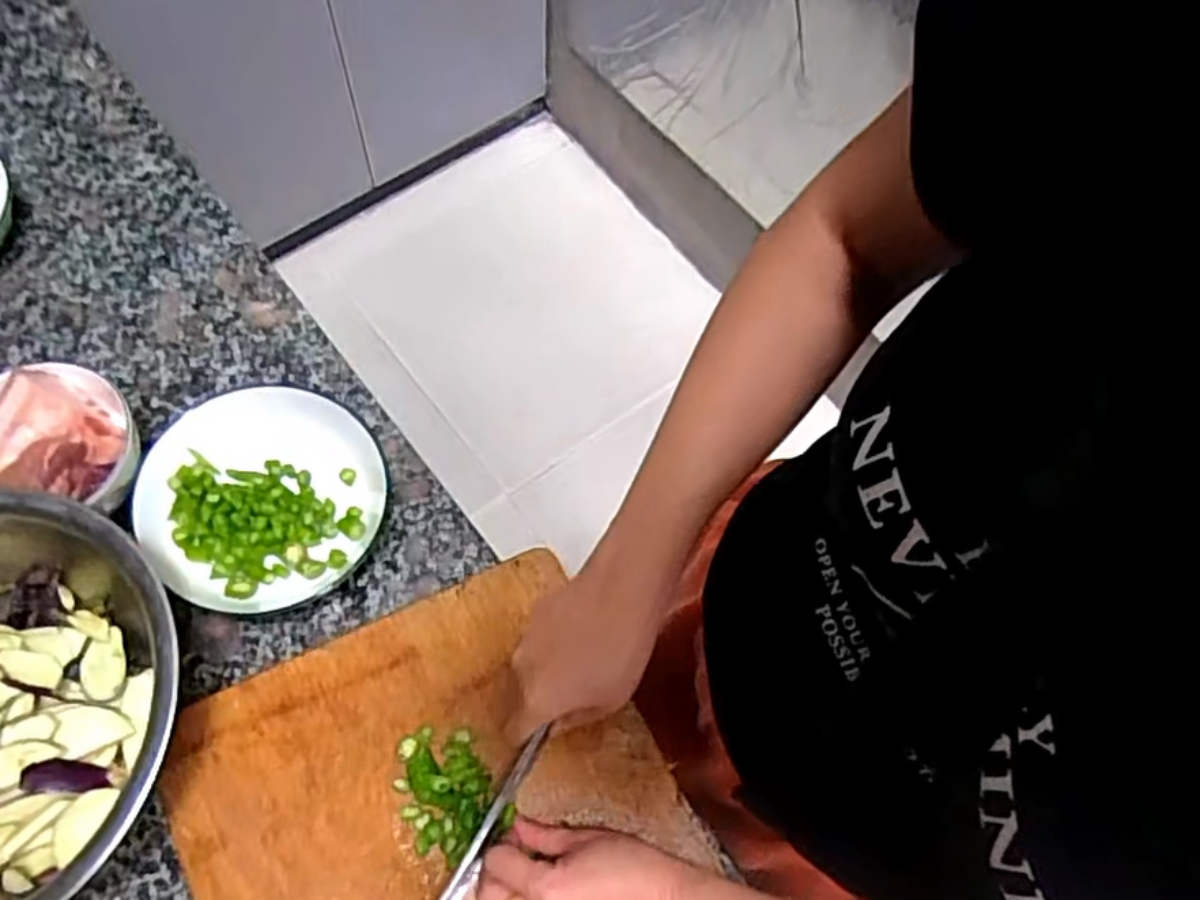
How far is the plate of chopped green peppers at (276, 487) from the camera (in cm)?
59.2
